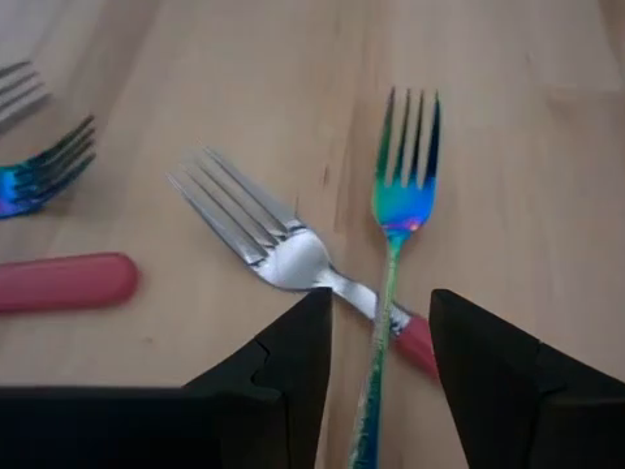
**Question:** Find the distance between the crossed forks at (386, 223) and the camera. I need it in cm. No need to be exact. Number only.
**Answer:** 15

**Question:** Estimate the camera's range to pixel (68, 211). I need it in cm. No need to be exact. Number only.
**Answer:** 18

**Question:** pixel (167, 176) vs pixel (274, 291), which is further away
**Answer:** pixel (167, 176)

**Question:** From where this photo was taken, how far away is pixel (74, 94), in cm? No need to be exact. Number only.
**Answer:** 21

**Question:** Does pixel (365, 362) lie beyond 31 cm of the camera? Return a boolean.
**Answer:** false

